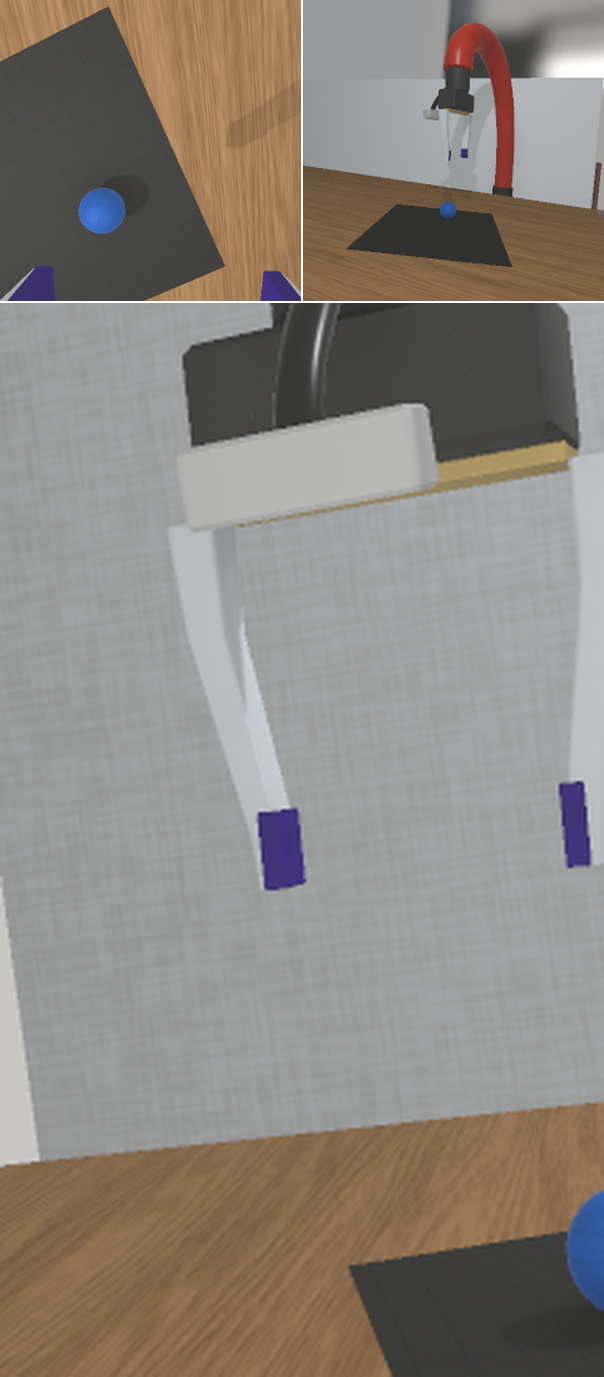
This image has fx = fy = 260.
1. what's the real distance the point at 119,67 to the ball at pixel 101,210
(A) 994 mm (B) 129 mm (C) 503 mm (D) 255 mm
B
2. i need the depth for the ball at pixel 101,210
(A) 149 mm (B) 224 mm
B
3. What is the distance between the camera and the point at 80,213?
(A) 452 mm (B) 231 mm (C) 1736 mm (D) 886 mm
B
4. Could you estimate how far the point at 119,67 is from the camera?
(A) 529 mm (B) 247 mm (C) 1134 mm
B
